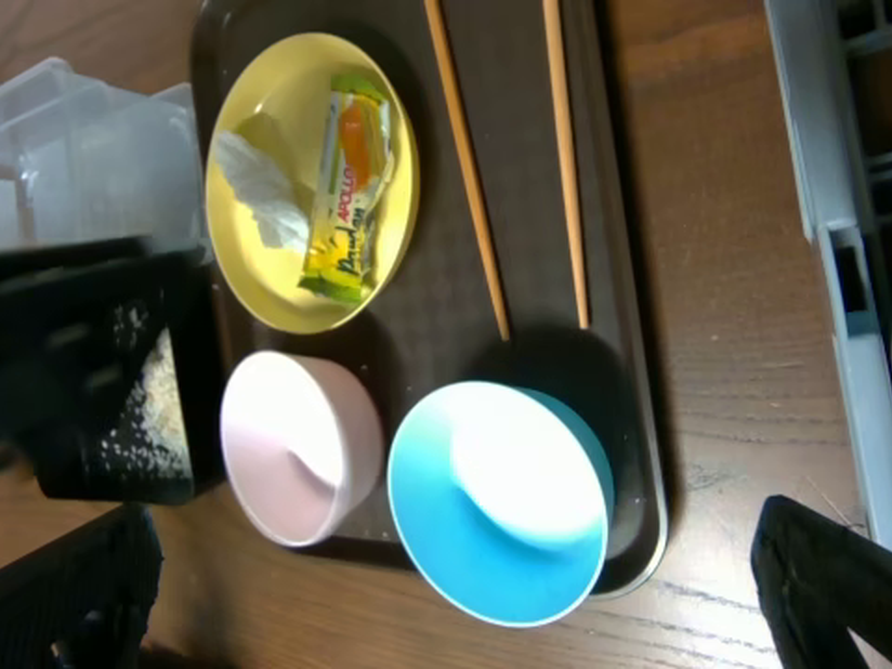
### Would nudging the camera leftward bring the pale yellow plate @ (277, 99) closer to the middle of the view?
Yes.

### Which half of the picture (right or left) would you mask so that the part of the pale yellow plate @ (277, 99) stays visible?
Right.

